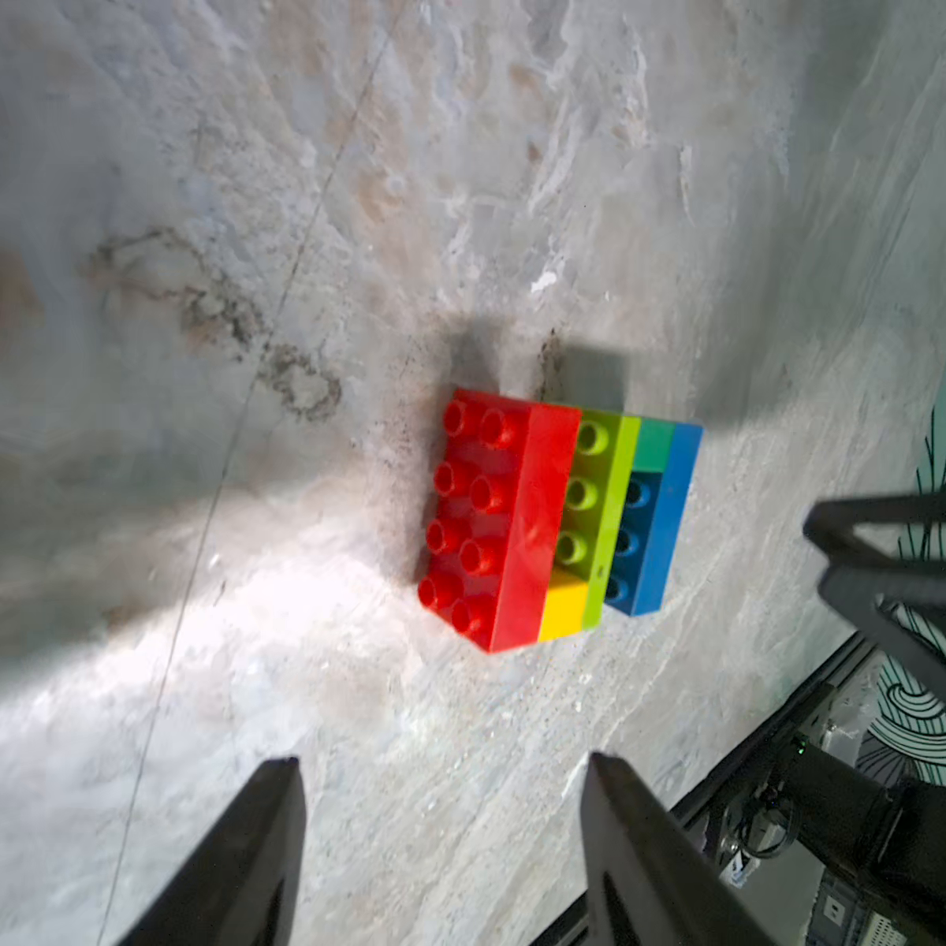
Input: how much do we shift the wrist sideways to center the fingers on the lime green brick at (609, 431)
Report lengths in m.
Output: right: 0.049 m
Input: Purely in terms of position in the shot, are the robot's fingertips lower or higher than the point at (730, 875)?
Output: higher
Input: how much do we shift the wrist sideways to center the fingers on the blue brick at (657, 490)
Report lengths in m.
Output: right: 0.070 m
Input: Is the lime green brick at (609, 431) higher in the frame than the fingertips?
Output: yes
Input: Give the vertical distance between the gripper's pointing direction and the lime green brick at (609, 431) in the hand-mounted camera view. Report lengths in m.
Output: up: 0.031 m
